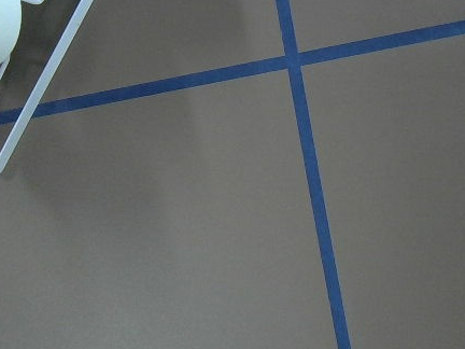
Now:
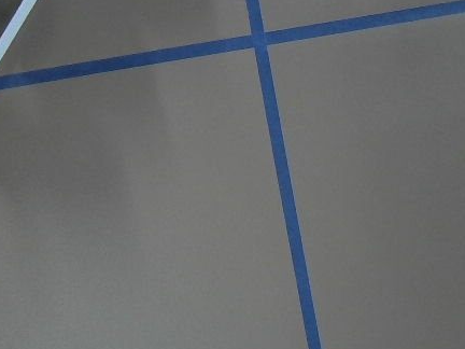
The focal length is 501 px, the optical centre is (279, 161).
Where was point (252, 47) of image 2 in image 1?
[285, 68]
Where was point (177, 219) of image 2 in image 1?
[211, 240]
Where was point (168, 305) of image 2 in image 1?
[204, 323]
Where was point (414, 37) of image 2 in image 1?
[459, 52]
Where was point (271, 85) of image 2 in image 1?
[305, 107]
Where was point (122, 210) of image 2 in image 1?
[159, 231]
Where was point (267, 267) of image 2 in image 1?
[301, 291]
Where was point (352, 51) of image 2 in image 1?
[390, 69]
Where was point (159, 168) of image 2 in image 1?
[195, 190]
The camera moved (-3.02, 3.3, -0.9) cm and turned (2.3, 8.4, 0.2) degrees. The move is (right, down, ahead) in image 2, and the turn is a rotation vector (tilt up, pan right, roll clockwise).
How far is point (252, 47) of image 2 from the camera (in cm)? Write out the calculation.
Same point in image 1: (285, 68)
Lens distortion: small
Corrected for the turn = (285, 68) rotated by (-2.3, -8.4, -0.2) degrees = (211, 88)
Parallax in x = 211 - 252 = -41 px
Pixels from centre = 211 - 279 = -68 px
Depth = (focal length × move right - pixels from centre × move ahead) / parallax = (501 × (-3.02) - (-68) × (-0.9)) / (-41) = (-1513.02 - 61.2) / (-41) = -1574.22 / (-41) = 38.4 cm
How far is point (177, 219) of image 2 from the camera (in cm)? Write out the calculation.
Same point in image 1: (211, 240)
Lens distortion: small
Corrected for the turn = (211, 240) rotated by (-2.3, -8.4, -0.2) degrees = (134, 264)
Parallax in y = 264 - 219 = 45 px
Pixels from centre = 264 - 161 = 103 px
Depth = (focal length × move down - pixels from centre × move ahead) / parallax = (501 × 3.3 - 103 × (-0.9)) / 45 = (1653.3 - (-92.7)) / 45 = 1746 / 45 = 38.8 cm
